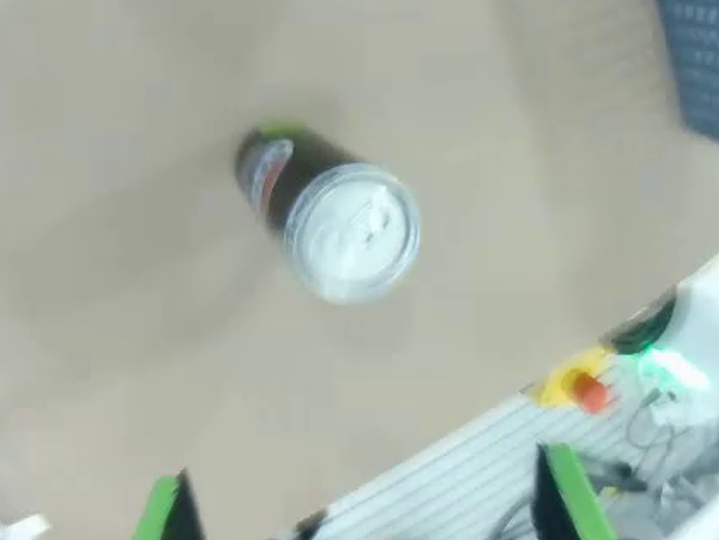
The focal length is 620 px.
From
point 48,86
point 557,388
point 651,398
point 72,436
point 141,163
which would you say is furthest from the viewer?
point 651,398

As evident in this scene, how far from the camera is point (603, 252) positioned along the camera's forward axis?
0.489 metres

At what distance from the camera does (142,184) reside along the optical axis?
339 millimetres

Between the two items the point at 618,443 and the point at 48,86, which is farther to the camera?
the point at 618,443

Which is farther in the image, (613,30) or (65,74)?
(613,30)

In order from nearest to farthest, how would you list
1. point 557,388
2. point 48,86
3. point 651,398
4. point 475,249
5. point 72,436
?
point 48,86 → point 72,436 → point 475,249 → point 557,388 → point 651,398

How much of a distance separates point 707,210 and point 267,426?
0.441 meters

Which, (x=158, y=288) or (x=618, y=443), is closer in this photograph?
(x=158, y=288)

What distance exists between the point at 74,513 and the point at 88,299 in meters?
0.174

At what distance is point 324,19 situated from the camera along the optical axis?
0.340 metres

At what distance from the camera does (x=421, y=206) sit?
16.16 inches

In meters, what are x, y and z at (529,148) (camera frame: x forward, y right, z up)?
(0.424, 0.121, 0.087)

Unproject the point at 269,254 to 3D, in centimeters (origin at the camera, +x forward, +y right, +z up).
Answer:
(38.5, -5.6, 1.0)

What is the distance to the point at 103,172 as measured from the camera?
1.076ft

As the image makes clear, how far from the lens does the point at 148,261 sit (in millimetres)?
357

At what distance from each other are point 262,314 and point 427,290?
11.9 cm

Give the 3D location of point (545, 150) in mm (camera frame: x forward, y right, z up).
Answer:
(429, 134, 87)

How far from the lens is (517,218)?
0.443m

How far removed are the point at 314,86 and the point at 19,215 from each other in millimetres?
187

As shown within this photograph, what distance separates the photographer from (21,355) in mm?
346

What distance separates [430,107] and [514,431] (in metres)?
0.488

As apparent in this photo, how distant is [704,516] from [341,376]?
0.803 metres

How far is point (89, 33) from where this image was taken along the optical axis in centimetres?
29.7
